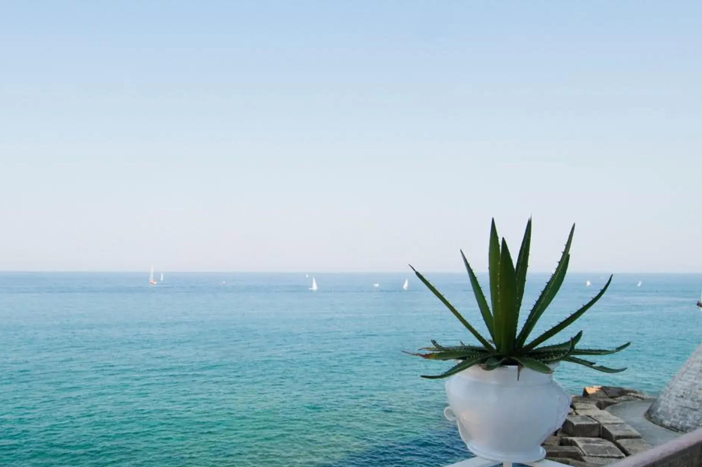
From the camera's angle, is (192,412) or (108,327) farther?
(108,327)

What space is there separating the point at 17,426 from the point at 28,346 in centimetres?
2321

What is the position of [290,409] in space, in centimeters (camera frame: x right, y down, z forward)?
(-275, 803, 2472)

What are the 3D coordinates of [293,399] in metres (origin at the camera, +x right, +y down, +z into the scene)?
(-2.83, 8.15, 26.58)

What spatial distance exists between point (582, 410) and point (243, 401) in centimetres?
1437

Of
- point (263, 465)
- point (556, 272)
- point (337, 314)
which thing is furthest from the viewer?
point (337, 314)

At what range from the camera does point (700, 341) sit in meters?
53.5

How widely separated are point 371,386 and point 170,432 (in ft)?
41.3

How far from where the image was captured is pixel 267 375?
32.5 m

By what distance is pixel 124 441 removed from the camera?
19.0 m

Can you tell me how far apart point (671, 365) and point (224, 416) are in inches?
1250

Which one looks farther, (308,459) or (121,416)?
(121,416)

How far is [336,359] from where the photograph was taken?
39.1 meters

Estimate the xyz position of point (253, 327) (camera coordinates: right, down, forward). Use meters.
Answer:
(-10.44, 10.12, 58.38)

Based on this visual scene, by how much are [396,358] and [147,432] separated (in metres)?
22.7

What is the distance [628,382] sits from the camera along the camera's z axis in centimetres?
3466

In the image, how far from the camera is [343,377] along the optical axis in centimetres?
3257

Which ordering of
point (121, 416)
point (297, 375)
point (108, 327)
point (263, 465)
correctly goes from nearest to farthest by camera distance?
point (263, 465) → point (121, 416) → point (297, 375) → point (108, 327)

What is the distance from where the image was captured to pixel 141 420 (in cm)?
2175

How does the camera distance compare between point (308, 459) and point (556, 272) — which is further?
point (308, 459)

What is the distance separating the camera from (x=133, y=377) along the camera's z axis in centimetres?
3008

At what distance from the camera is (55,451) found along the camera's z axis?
17.6 meters

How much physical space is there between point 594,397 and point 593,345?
19.6 m
